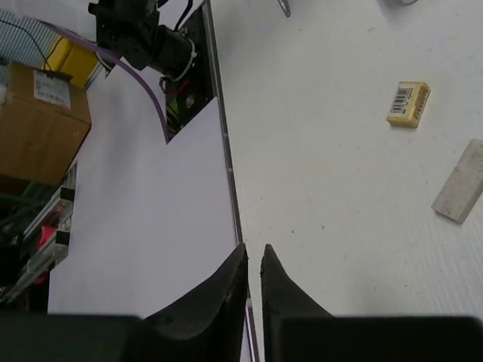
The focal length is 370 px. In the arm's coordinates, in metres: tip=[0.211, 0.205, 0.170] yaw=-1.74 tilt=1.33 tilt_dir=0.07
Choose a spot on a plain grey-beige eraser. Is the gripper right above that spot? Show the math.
Plain grey-beige eraser: pixel (481, 158)
Going straight down, the gripper lands at: (415, 293)
Offset right in the image ≈ 0.060 m
Offset up in the image ≈ 0.079 m
Image right, in the arm's axes = (cos(yaw), sin(yaw)) = (cos(-1.74), sin(-1.74)) = (-0.168, -0.986)
Image up, in the arm's axes = (-sin(yaw), cos(yaw)) = (0.986, -0.168)
Move = offset right × image right + offset up × image up = 0.060 × (-0.168, -0.986) + 0.079 × (0.986, -0.168) = (0.068, -0.072) m
New position = tip + move = (0.211, 0.205) + (0.068, -0.072) = (0.279, 0.133) m
Length of the move = √(0.068² + (-0.072)²) = 0.099 m
Lined up (within 0.02 m)? 0.099 ≥ 0.02, so no
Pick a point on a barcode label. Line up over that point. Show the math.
Barcode label: pixel (403, 93)
Going straight down, the gripper lands at: (415, 293)
Offset right in the image ≈ 0.017 m, after correcting for the viewing angle (in raw pixels, the point is left of the landing spot)
Offset up in the image ≈ 0.151 m
Image right, in the arm's axes = (cos(yaw), sin(yaw)) = (cos(-1.74), sin(-1.74)) = (-0.168, -0.986)
Image up, in the arm's axes = (-sin(yaw), cos(yaw)) = (0.986, -0.168)
Move = offset right × image right + offset up × image up = 0.017 × (-0.168, -0.986) + 0.151 × (0.986, -0.168) = (0.146, -0.042) m
New position = tip + move = (0.211, 0.205) + (0.146, -0.042) = (0.357, 0.163) m
Length of the move = √(0.146² + (-0.042)²) = 0.152 m
Already lined up (within 0.02 m)? 0.152 ≥ 0.02, so no
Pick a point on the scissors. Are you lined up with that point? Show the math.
Scissors: pixel (285, 9)
Going straight down, the gripper lands at: (415, 293)
Offset right in the image ≈ -0.108 m
Offset up in the image ≈ 0.336 m
Image right, in the arm's axes = (cos(yaw), sin(yaw)) = (cos(-1.74), sin(-1.74)) = (-0.168, -0.986)
Image up, in the arm's axes = (-sin(yaw), cos(yaw)) = (0.986, -0.168)
Move = offset right × image right + offset up × image up = -0.108 × (-0.168, -0.986) + 0.336 × (0.986, -0.168) = (0.349, 0.050) m
New position = tip + move = (0.211, 0.205) + (0.349, 0.050) = (0.560, 0.255) m
Length of the move = √(0.349² + 0.050²) = 0.353 m
Lined up (within 0.02 m)? 0.353 ≥ 0.02, so no
